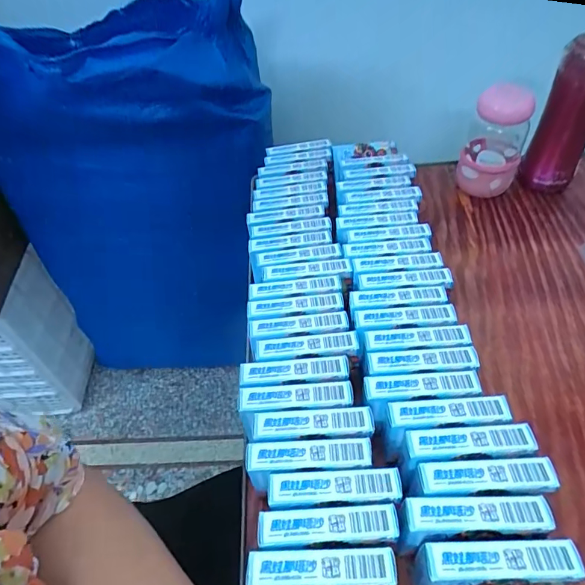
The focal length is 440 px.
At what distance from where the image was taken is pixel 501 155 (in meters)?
0.554

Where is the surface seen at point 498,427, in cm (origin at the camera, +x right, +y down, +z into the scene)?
(15.3, 10.1, 32.5)

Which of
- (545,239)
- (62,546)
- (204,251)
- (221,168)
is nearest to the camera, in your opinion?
(62,546)

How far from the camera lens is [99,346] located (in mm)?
1238

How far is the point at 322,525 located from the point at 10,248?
2.953 ft

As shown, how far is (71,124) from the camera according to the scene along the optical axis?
688mm

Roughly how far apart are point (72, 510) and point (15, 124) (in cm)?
65.0

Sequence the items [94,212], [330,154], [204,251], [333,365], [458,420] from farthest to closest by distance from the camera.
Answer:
1. [204,251]
2. [94,212]
3. [330,154]
4. [333,365]
5. [458,420]

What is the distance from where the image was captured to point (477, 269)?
1.670 feet

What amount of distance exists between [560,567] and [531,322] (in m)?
0.254

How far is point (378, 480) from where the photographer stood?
1.002 feet

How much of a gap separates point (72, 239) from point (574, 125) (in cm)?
95.3

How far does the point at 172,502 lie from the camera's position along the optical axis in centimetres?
52.9

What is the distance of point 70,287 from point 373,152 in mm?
827

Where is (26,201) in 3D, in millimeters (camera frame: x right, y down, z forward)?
(-523, -179, 857)

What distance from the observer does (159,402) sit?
45.93 inches

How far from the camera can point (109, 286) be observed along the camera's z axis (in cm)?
112.4

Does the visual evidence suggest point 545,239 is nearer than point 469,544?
No

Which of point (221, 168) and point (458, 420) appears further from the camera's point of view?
point (221, 168)

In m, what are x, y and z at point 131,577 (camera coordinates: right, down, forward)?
(-0.092, 0.163, 0.249)

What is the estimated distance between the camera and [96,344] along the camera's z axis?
1.230 meters

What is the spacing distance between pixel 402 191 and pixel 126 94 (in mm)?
395

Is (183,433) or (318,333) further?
(183,433)
